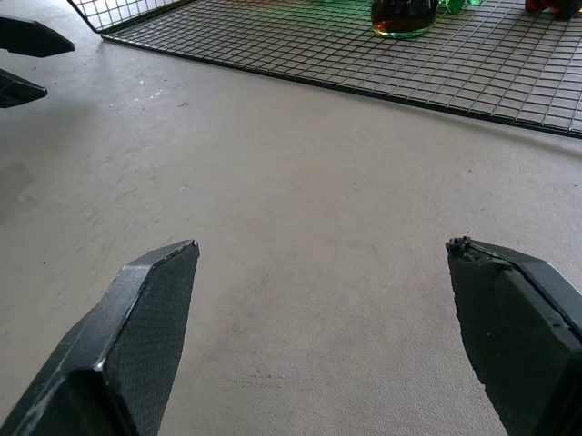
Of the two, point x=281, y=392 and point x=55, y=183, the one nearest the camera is point x=281, y=392.
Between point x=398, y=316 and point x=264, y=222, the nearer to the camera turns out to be point x=398, y=316.
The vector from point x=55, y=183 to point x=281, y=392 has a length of 7 inches.
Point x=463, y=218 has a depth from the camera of 6 inches.
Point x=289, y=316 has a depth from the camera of 5 inches.
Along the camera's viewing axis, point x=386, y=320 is 5 inches out.
